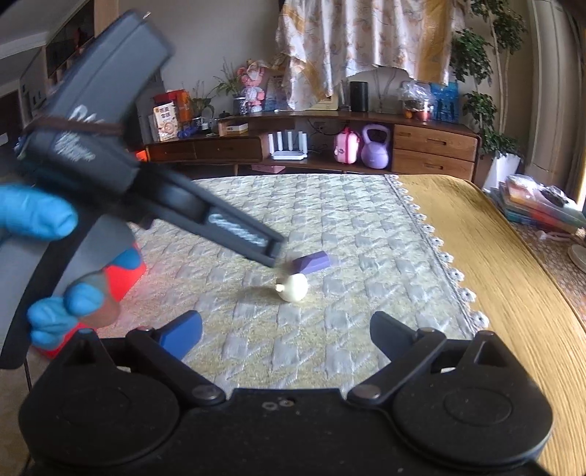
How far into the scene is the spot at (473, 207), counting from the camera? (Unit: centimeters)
That's 40.6 centimeters.
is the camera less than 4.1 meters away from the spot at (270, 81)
yes
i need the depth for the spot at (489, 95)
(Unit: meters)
Depth: 1.071 meters.
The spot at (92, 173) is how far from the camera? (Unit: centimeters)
Estimated at 7.9 centimeters.
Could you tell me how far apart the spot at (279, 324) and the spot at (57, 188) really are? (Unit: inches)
Just about 8.0 inches.
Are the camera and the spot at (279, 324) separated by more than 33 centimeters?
no
